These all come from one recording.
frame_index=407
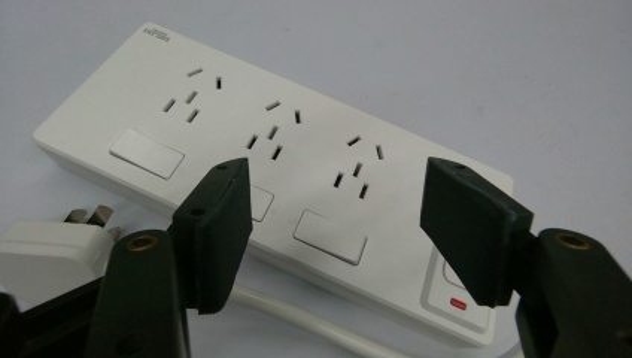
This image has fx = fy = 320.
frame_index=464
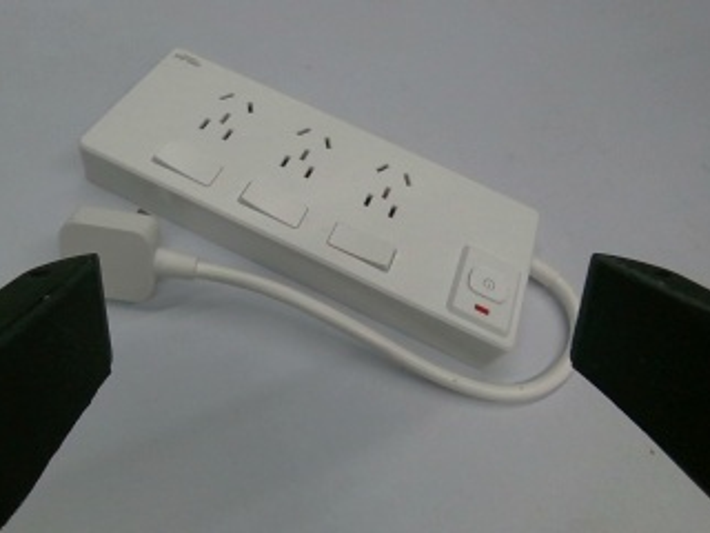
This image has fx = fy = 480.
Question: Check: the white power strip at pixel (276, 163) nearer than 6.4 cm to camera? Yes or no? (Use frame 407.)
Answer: No

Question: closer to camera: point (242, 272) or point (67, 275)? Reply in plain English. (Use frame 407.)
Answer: The nearer to the camera, of point (242, 272) and point (67, 275), is point (67, 275).

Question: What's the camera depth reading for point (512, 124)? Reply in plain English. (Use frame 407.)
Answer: Point (512, 124) lies at roughly 20.8 cm from the camera.

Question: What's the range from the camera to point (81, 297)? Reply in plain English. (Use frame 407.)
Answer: The depth of point (81, 297) is 6.3 cm.

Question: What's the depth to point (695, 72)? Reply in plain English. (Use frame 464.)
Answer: Point (695, 72) appears at a camera distance of 42.3 cm.

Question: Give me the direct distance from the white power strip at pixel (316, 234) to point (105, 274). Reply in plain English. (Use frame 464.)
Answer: From the white power strip at pixel (316, 234) to point (105, 274) it is 8.9 cm.

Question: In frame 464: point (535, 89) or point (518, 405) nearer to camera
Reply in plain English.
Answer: Between point (535, 89) and point (518, 405), the one closer to the camera is point (518, 405).

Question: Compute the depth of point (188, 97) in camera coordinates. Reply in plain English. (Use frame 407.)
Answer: Point (188, 97) sits 15.7 cm from the camera.

